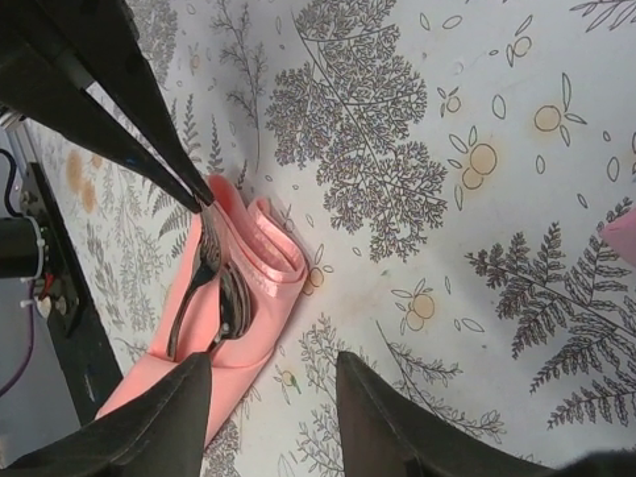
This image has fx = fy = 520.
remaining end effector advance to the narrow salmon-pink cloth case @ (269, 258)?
9.7 centimeters
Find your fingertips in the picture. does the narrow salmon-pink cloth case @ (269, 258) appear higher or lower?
Higher
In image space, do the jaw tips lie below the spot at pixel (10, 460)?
Nope
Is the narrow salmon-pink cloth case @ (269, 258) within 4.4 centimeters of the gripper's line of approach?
Nope
